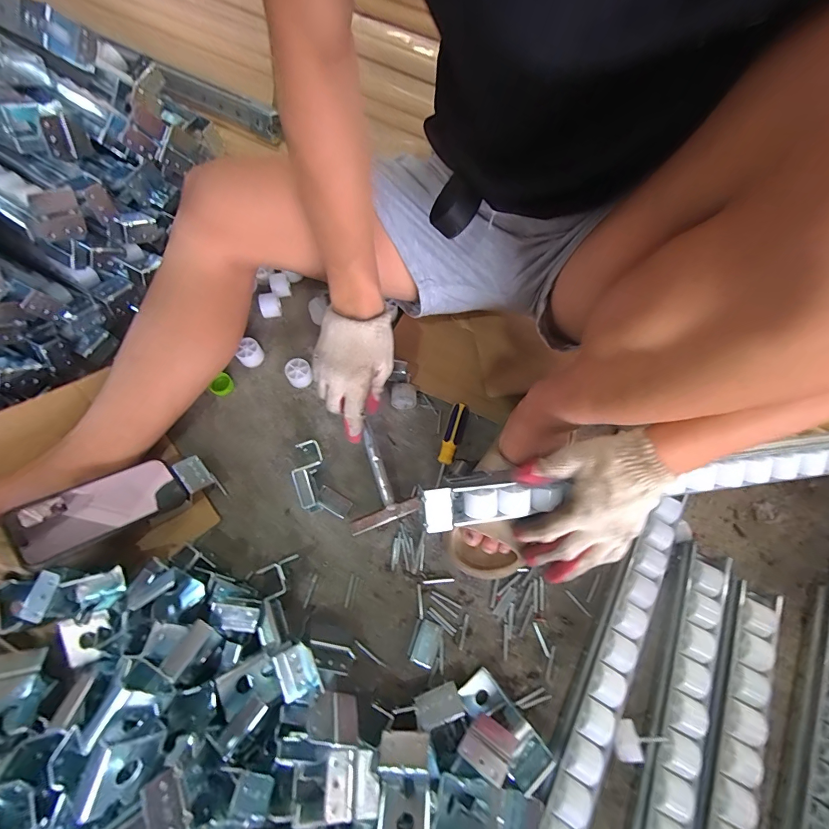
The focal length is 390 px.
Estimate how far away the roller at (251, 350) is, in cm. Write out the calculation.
Edges: (250, 337), (250, 368)
Actual span ≈ 4.5 cm
Span in pixels = 368 − 337 = 31 px
Depth = focal length × actual span ÷ span in pixels = 390 × 4.5 ÷ 31 = 56.6 cm
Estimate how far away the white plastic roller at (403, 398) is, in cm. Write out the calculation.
Edges: (403, 382), (403, 411)
Actual span ≈ 3.9 cm
Span in pixels = 411 − 382 = 29 px
Depth = focal length × actual span ÷ span in pixels = 390 × 3.9 ÷ 29 = 52.4 cm
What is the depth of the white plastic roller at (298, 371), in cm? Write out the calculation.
Edges: (298, 357), (298, 389)
Actual span ≈ 4.4 cm
Span in pixels = 389 − 357 = 32 px
Depth = focal length × actual span ÷ span in pixels = 390 × 4.4 ÷ 32 = 53.6 cm
